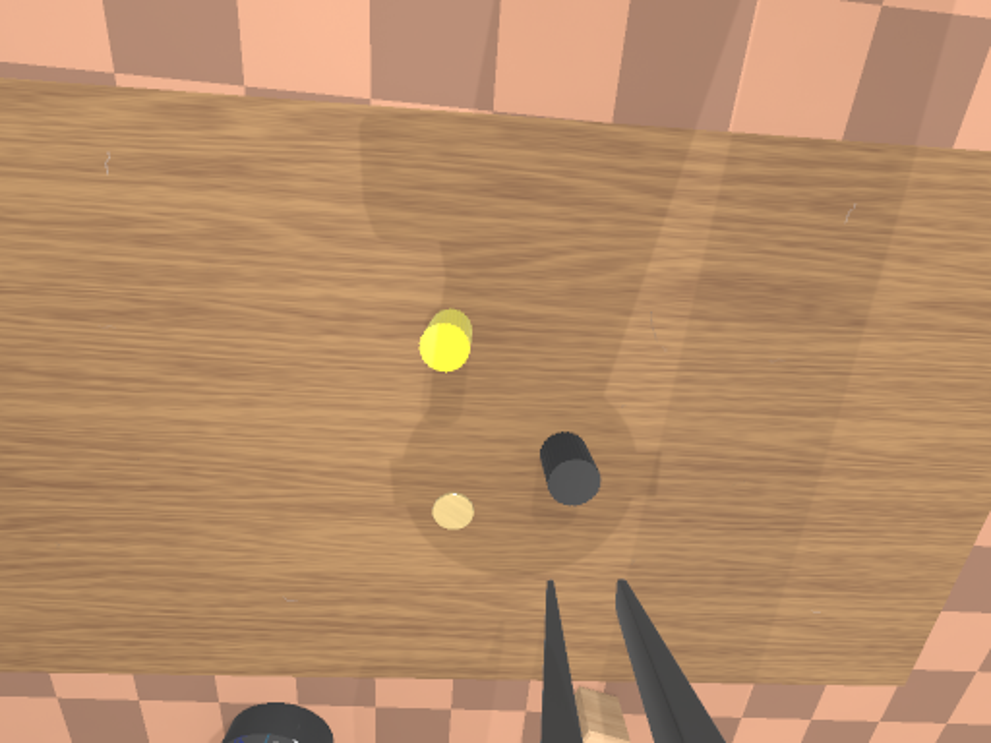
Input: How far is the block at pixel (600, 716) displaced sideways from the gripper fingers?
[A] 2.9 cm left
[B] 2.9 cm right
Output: [B] 2.9 cm right
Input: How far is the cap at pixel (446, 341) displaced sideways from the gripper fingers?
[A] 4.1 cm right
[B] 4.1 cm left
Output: [B] 4.1 cm left
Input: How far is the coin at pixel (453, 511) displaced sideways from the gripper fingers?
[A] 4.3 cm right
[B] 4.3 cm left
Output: [B] 4.3 cm left
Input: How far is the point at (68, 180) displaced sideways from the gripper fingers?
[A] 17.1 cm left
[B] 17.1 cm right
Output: [A] 17.1 cm left
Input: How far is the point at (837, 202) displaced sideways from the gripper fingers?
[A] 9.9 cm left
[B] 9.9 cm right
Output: [B] 9.9 cm right
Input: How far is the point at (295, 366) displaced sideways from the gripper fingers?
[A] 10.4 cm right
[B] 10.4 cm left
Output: [B] 10.4 cm left
